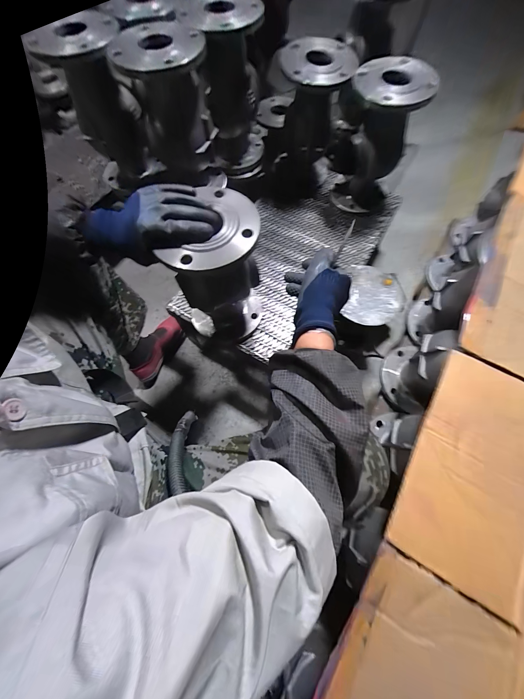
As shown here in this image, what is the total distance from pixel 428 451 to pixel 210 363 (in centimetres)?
62.5

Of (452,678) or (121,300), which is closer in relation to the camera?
(452,678)

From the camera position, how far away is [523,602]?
0.264m

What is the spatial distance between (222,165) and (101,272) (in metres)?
0.476

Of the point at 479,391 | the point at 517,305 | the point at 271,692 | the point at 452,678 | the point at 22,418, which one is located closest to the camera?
the point at 22,418

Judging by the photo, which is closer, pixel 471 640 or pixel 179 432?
pixel 471 640

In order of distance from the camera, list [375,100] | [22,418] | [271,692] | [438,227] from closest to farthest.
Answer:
[22,418], [271,692], [375,100], [438,227]

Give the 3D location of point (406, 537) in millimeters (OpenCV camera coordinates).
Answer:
(165, 214, 290)

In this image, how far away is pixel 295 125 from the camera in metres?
0.713

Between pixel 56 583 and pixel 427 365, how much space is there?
57.3cm

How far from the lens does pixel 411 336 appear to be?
2.242ft

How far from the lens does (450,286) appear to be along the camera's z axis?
54.9cm

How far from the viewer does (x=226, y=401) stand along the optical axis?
2.533 feet

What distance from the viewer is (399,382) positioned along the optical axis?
0.625m

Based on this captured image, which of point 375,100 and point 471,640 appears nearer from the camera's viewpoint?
point 471,640

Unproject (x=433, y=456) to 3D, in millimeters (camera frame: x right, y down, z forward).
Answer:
(221, 138, 326)

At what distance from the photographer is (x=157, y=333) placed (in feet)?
2.539

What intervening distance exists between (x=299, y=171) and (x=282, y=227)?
0.188m

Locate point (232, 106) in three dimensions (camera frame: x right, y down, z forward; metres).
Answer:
(-0.074, -0.615, 0.644)

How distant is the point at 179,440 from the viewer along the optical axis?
1.302 feet

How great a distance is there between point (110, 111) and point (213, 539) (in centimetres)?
79.2

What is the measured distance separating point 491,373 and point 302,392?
302 mm

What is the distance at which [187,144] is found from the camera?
1.834 feet
